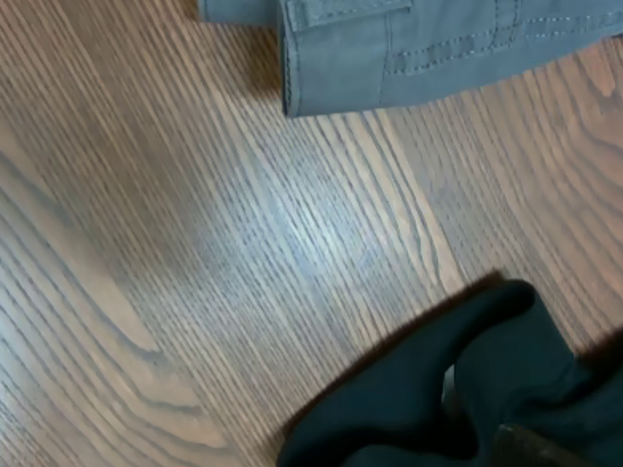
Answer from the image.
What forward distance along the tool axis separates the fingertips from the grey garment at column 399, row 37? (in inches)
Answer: Around 5.4 inches.
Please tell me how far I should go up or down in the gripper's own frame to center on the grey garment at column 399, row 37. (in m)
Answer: 0.062 metres up.
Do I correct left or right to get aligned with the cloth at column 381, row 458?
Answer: Right.
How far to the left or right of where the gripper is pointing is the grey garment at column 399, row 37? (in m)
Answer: 0.057 metres to the right.
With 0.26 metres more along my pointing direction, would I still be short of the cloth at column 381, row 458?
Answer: No.
